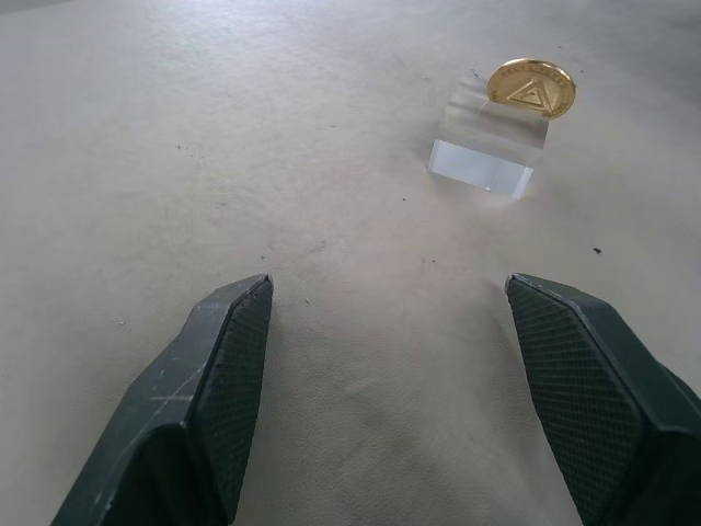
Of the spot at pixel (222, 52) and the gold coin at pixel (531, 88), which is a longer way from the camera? spot at pixel (222, 52)
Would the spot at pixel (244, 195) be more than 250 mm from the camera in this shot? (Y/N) N
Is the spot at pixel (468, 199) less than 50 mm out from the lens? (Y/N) N
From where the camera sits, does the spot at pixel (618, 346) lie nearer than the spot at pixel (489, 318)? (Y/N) Y
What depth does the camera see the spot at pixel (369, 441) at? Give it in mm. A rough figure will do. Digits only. 88
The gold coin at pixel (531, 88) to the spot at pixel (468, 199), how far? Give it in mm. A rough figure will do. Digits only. 37
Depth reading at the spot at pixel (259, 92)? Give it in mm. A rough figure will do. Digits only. 155
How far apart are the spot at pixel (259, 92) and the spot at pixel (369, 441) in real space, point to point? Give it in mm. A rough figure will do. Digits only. 124
